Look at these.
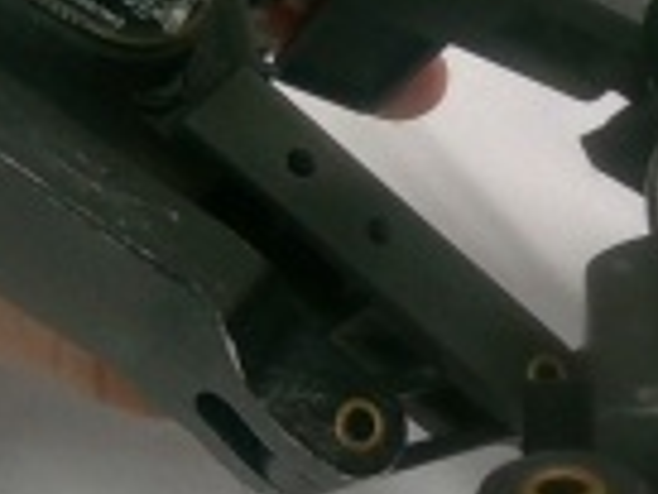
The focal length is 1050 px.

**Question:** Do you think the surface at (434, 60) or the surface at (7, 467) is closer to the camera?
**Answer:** The surface at (434, 60).

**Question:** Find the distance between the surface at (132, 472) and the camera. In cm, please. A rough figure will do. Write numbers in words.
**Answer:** Twenty centimetres.

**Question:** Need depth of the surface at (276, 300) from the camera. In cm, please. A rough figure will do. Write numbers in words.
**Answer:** Eight centimetres.

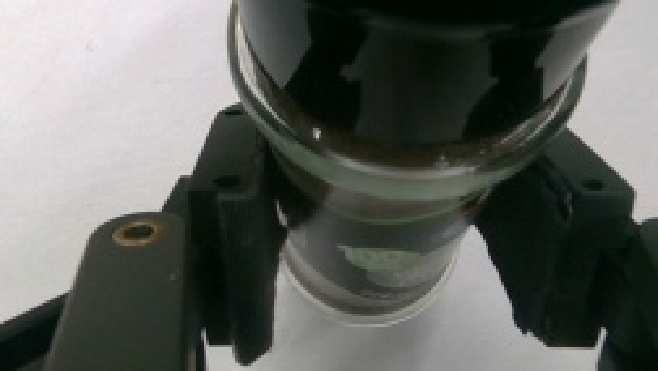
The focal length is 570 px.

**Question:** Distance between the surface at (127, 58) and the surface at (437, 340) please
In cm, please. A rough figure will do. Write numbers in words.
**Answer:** Thirteen centimetres.

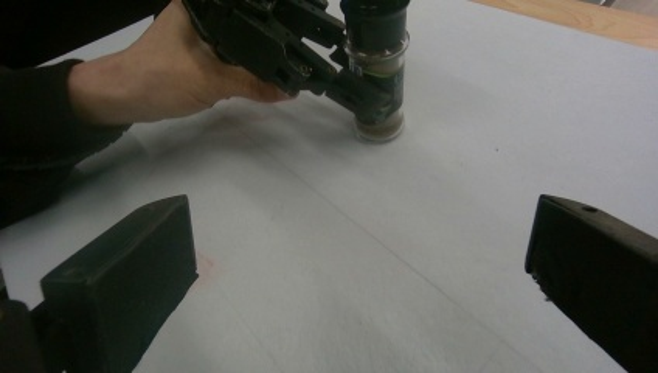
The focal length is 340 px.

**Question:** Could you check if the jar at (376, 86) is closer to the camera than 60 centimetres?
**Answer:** Yep.

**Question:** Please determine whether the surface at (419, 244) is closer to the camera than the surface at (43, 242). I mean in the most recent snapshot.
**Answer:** Yep.

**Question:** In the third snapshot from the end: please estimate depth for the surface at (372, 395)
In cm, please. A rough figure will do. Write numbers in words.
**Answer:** Eight centimetres.

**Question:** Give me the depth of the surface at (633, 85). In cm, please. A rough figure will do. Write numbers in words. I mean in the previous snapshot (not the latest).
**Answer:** Nineteen centimetres.

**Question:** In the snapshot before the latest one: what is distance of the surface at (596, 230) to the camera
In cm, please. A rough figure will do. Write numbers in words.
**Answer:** Seven centimetres.

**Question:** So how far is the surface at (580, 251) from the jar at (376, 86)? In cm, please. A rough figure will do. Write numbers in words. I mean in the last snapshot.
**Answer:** Seventeen centimetres.

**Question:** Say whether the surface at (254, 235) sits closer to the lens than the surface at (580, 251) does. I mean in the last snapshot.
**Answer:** Nope.

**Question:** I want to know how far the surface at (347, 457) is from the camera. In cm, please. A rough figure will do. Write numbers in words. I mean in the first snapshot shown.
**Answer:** Eight centimetres.

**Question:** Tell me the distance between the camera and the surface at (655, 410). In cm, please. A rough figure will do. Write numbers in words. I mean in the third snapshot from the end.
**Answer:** Nine centimetres.

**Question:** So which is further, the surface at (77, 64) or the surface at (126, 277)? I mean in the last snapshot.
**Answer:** The surface at (77, 64).

